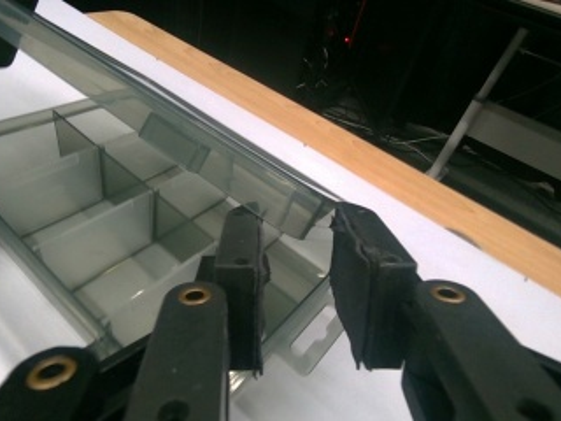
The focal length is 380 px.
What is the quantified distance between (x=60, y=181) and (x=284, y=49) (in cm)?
138.4

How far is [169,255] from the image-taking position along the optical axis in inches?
8.73

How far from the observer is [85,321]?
0.138 m

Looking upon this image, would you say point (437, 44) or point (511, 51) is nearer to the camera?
point (511, 51)

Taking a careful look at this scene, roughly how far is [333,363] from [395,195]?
0.204 metres

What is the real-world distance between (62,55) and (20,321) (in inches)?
4.87

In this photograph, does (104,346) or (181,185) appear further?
(181,185)

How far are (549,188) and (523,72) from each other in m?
0.709

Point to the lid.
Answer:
(156, 113)

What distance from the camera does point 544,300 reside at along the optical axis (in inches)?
10.86

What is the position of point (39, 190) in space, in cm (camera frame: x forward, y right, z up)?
(20.0, -13.1, 1.1)

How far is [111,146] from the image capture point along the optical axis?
0.223m

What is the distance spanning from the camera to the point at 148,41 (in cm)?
49.4

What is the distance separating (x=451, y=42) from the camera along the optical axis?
160.2 cm

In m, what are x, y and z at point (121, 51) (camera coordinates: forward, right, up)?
(0.412, -0.176, 0.176)

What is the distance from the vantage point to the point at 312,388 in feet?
0.617

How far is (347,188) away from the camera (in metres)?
0.318

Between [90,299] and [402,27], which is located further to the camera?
[402,27]
